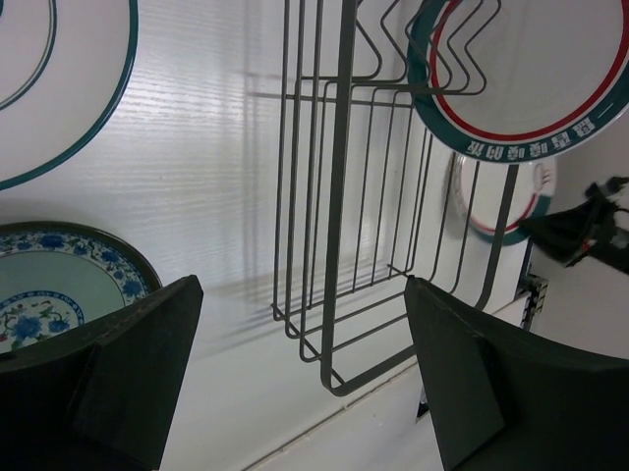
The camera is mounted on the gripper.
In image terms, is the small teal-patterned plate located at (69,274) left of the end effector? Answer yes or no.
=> yes
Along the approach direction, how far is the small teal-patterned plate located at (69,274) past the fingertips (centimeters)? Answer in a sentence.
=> The approach depth from the fingertips to the small teal-patterned plate located at (69,274) is about 6 cm.
